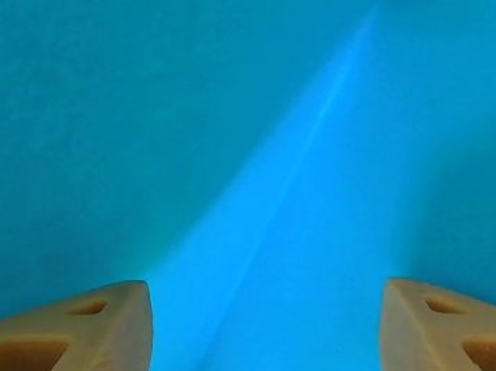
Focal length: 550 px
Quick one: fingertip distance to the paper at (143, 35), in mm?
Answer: The gap is 50 millimetres.
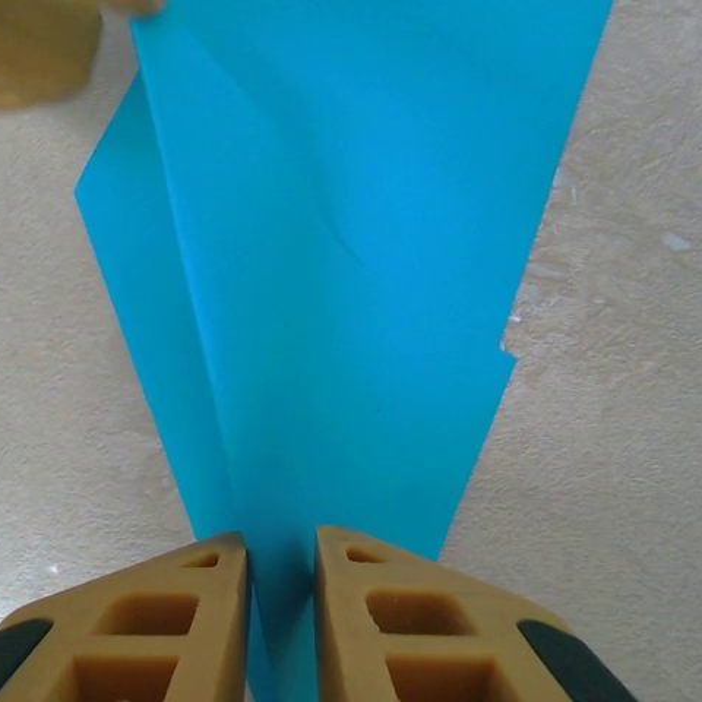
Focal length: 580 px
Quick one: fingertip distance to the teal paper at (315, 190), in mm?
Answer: The gap is 69 millimetres.
